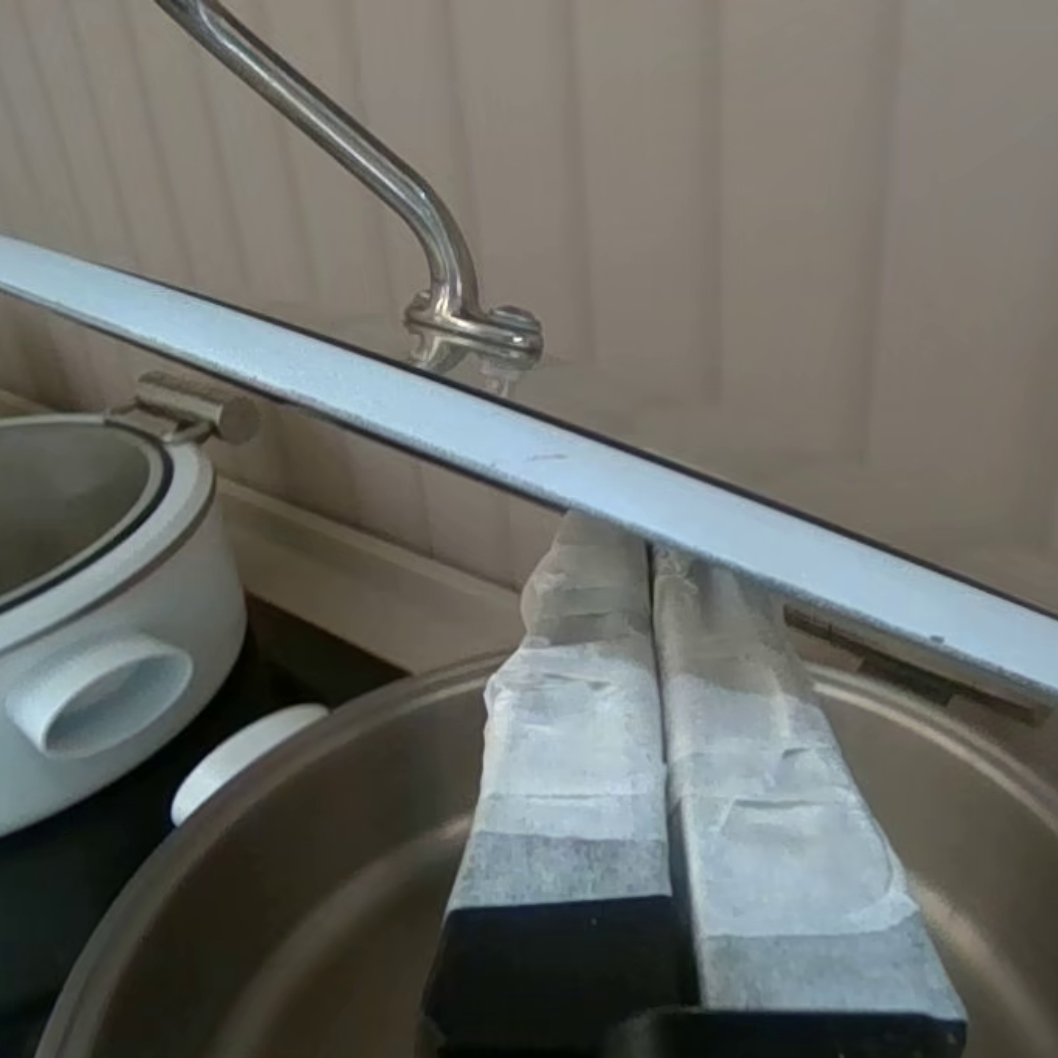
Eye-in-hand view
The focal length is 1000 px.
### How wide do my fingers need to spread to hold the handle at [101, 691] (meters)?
Approximately 0.050 m

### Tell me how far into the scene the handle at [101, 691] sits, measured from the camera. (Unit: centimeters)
Approximately 49.0 cm

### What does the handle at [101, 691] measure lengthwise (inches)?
Approximately 3.4 in

